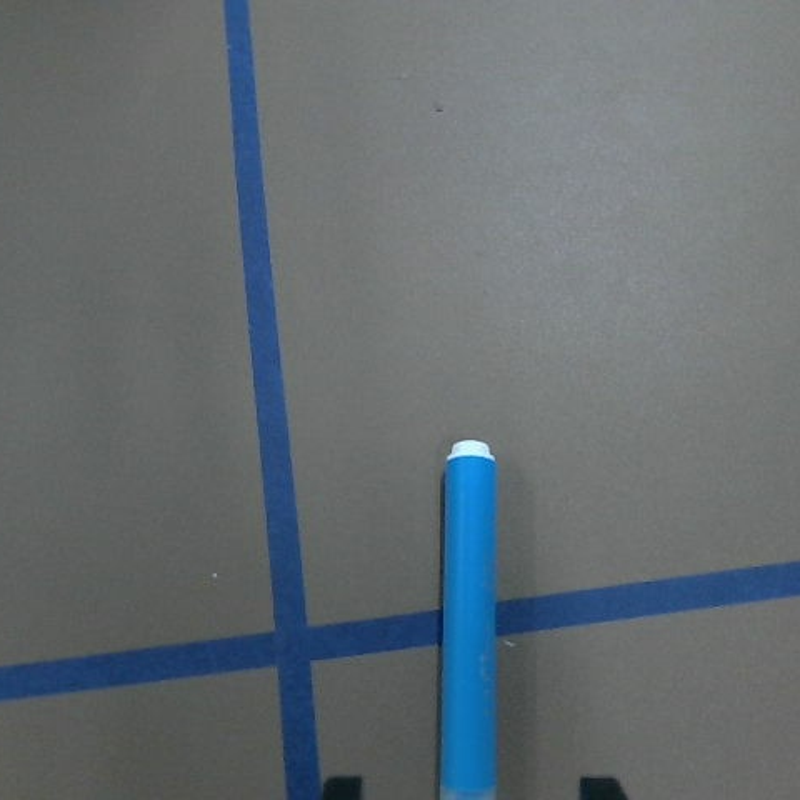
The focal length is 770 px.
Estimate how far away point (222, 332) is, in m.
0.267
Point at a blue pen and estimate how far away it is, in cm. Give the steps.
Pixel: (467, 670)
Edges: (444, 619), (494, 619)
Span in pixels = 494 - 444 = 50 px
Real span ≈ 1.5 cm
Depth = focal length × real span / span in pixels = 770 × 1.5 / 50 = 23.1 cm
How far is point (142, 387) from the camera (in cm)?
26.2
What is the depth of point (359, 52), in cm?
30.2
